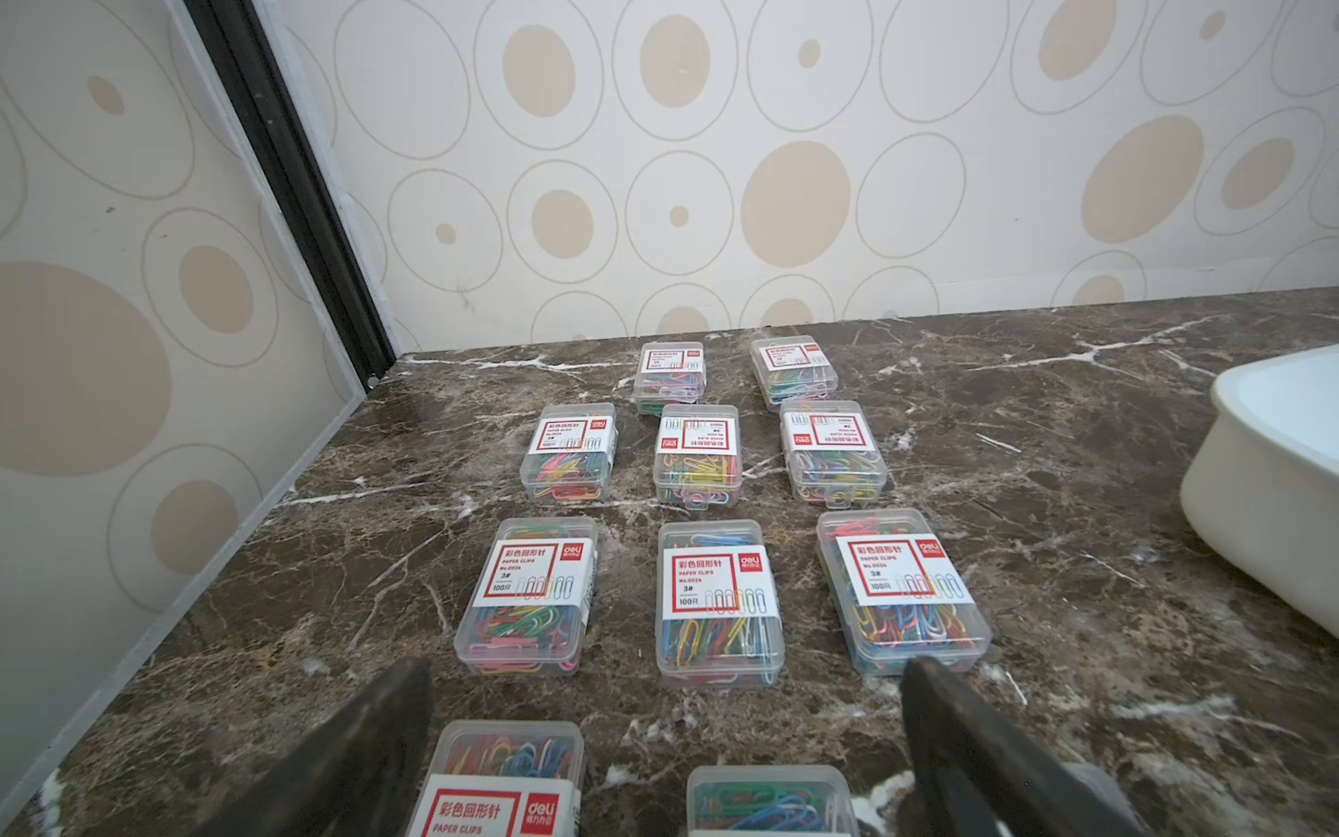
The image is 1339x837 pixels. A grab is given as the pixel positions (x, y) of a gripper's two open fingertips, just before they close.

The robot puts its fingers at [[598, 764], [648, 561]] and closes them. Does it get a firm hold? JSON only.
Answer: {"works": false, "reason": "finger_hits_object"}

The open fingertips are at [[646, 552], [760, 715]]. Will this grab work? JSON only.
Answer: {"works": true}

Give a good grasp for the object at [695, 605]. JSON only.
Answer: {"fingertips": [[635, 612], [793, 607]]}

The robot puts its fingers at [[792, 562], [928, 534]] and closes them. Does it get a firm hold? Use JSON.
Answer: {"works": true}

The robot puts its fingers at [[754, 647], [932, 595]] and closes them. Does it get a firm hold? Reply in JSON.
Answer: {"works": false, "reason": "finger_hits_object"}

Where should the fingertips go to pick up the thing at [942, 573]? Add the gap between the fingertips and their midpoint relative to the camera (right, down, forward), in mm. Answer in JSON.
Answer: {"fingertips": [[796, 619], [996, 616]], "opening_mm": 87, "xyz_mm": [103, 84, 209]}

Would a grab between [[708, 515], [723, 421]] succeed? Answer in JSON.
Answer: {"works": true}

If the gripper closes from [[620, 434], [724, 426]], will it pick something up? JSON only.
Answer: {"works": false, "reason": "finger_hits_object"}

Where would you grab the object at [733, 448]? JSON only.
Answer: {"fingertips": [[643, 461], [756, 462]]}

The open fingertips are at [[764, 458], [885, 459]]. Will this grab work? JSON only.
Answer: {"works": true}

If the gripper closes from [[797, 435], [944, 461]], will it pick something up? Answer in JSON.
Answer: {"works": false, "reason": "finger_hits_object"}

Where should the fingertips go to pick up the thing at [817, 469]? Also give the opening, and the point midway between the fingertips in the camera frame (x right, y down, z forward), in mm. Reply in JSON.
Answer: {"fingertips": [[755, 461], [891, 455]], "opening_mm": 85, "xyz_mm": [100, 25, 296]}

